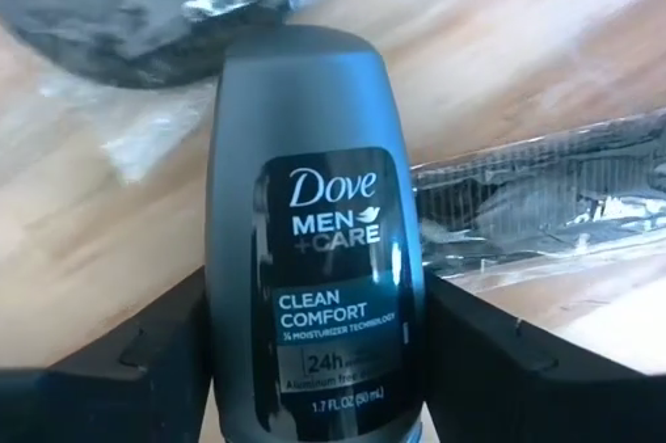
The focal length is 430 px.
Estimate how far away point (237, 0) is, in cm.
8.2
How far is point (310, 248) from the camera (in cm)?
7.2
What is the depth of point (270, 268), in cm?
7.3
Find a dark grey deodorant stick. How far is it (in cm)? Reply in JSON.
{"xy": [315, 274], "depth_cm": 7.3}
